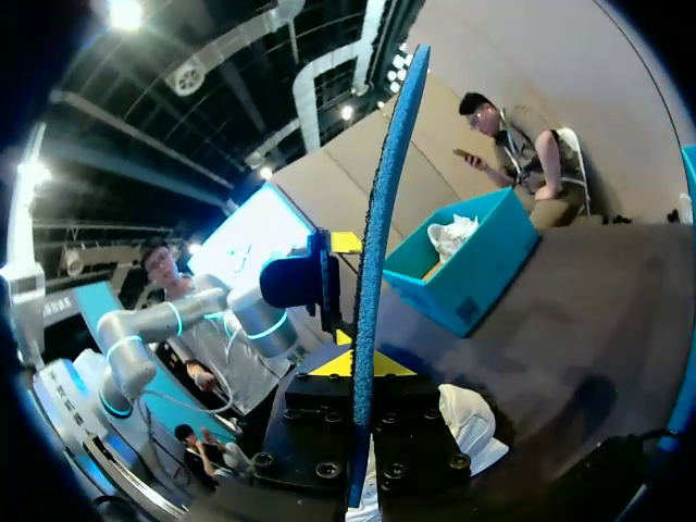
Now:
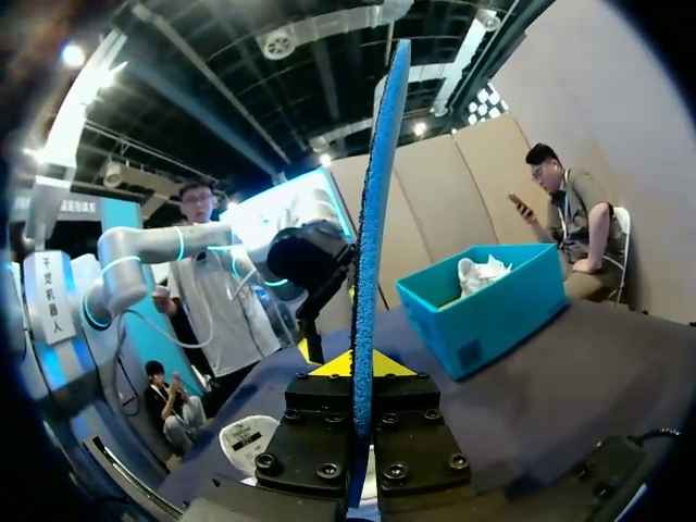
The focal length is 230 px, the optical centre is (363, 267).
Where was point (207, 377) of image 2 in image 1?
[233, 421]
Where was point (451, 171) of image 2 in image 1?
hidden
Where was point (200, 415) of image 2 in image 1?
[242, 459]
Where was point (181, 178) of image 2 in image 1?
[136, 241]
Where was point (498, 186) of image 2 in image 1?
[441, 145]
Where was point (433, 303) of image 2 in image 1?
[418, 276]
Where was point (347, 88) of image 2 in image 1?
[266, 98]
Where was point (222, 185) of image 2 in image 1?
[177, 232]
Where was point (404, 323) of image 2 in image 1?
[398, 302]
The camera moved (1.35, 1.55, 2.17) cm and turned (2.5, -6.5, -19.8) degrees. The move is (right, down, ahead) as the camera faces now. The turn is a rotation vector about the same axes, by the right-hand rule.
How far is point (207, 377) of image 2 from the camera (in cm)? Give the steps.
Same point in image 1: (233, 421)
Lens distortion: too large to triangulate
Estimated depth ~ 205.2 cm
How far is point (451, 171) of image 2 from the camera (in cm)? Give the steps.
Same point in image 1: hidden, so can't triangulate
Estimated depth ~ 215.9 cm
